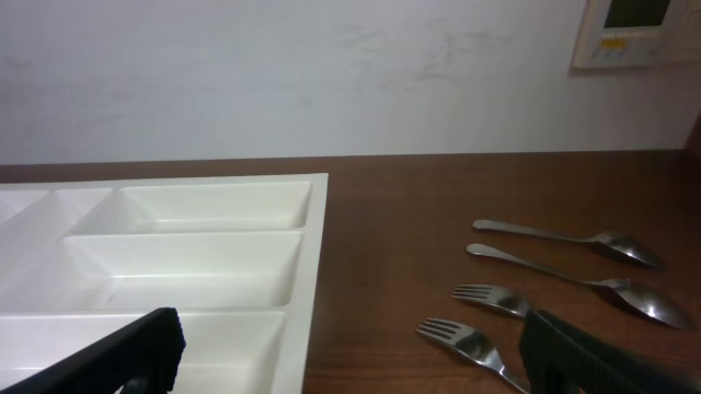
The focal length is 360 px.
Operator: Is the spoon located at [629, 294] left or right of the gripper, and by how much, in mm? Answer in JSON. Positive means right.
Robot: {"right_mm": 247}
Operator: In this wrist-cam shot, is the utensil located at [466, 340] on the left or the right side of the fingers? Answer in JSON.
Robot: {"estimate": "right"}
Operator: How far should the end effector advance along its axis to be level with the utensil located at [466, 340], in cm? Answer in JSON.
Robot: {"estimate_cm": 13}
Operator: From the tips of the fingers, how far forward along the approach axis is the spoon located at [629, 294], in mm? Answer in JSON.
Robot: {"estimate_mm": 176}
